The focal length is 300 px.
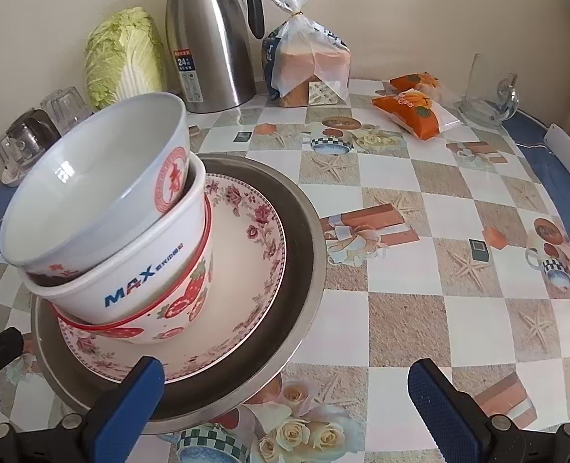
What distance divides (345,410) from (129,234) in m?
0.168

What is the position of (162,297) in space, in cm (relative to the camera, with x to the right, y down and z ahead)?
(-5.6, 2.9, 12.4)

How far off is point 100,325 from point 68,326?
0.080 meters

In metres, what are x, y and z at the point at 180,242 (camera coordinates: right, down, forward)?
(-0.047, 0.004, 0.125)

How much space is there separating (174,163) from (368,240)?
0.631 ft

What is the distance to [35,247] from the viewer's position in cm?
11.1

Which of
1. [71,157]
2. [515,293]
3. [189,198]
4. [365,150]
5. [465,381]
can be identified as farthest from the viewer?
[365,150]

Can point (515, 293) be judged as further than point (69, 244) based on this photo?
Yes

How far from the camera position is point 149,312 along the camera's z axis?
12.1 cm

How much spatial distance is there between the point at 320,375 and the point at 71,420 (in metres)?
0.164

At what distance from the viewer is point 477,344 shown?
0.605 feet

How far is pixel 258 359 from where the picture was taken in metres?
0.141

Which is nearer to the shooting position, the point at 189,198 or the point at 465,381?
the point at 189,198

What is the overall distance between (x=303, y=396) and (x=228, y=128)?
1.153 feet

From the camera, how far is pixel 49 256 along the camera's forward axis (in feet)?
0.261

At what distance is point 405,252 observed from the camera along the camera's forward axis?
0.245 metres

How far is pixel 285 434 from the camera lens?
159mm

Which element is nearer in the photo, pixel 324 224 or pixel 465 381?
pixel 465 381

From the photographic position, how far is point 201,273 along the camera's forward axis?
149 millimetres

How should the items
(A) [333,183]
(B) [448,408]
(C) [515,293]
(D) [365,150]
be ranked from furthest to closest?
1. (D) [365,150]
2. (A) [333,183]
3. (C) [515,293]
4. (B) [448,408]

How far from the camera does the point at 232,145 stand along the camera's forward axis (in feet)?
1.199

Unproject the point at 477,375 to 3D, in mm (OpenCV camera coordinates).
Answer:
(149, 104, 169)

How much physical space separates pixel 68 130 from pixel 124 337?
0.598 metres
